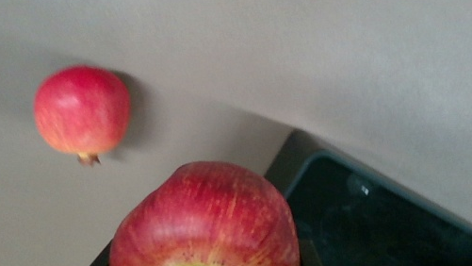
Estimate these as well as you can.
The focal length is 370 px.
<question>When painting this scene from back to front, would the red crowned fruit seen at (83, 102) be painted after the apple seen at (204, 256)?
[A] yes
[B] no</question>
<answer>B</answer>
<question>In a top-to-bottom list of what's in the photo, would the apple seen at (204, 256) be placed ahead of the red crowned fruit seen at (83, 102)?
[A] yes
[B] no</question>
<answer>B</answer>
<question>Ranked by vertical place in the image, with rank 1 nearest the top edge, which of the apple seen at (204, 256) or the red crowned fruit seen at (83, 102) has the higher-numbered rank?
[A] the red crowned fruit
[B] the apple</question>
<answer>B</answer>
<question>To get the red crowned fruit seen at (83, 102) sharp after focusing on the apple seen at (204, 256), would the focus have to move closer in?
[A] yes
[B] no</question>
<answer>B</answer>
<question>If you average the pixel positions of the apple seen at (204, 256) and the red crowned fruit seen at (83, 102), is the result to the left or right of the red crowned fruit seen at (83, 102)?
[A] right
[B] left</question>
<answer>A</answer>
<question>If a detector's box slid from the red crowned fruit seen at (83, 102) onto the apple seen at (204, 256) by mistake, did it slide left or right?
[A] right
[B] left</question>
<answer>A</answer>
